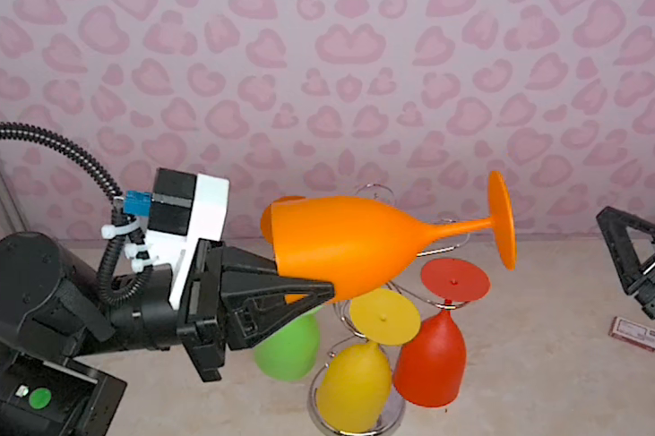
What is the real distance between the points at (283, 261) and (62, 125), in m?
0.763
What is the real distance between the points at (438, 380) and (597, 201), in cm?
60.2
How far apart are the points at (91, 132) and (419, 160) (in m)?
0.541
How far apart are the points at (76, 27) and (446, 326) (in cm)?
67.0
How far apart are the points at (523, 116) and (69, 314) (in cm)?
87.4
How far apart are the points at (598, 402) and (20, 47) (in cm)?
100.3
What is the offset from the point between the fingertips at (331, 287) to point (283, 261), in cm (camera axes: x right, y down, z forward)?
-3.4, -1.8, -1.7
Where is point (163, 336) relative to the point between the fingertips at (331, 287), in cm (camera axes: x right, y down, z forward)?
-11.9, 3.4, -0.8
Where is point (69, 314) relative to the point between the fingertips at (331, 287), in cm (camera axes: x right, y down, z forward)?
-16.2, 1.8, -7.3
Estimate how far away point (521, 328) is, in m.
1.107
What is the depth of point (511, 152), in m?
1.131
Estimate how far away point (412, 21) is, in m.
0.955
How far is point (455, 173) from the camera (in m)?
1.163
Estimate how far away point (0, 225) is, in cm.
118.1
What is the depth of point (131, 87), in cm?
102.7
